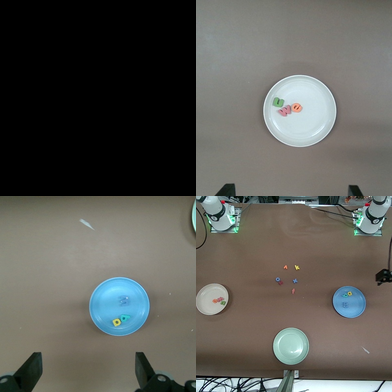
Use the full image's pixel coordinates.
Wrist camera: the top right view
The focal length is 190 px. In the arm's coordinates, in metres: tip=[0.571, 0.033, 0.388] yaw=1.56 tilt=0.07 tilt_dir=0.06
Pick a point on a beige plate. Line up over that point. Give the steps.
Beige plate: pixel (315, 128)
Where the gripper would land: (300, 116)
Error right in the image: about 0.042 m
Error up in the image: about -0.038 m
Image right, in the arm's axes = (cos(yaw), sin(yaw)) = (cos(1.56), sin(1.56)) = (0.011, 1.000)
Image up, in the arm's axes = (-sin(yaw), cos(yaw)) = (-1.000, 0.011)
Move = error right * image right + error up * image up = 0.042 * (0.011, 1.000) + (-0.038) * (-1.000, 0.011) = (0.038, 0.042) m
Goal = tip + move = (0.571, 0.033) + (0.038, 0.042) = (0.609, 0.075) m
Distance to move = sqrt(0.038^2 + 0.042^2) = 0.057 m
Lined up already (within 0.02 m)? 0.057 >= 0.02, so no
